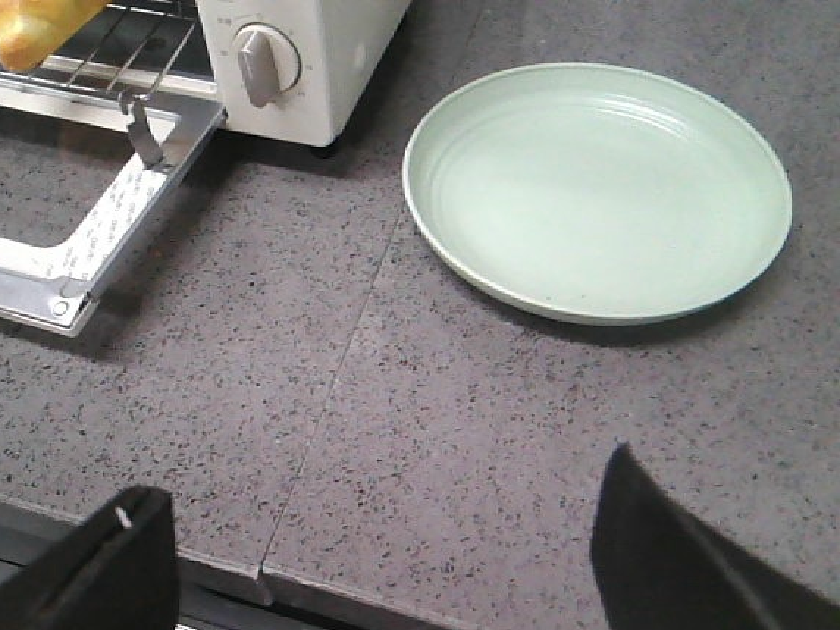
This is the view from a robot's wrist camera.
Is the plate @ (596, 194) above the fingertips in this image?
Yes.
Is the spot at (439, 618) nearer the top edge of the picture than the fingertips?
No.
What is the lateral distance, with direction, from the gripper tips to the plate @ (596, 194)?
12 centimeters right, approximately.
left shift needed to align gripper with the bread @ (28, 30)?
Yes.
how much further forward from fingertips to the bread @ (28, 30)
30 centimeters in the pointing direction.
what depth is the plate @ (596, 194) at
It's about 41 centimeters away.
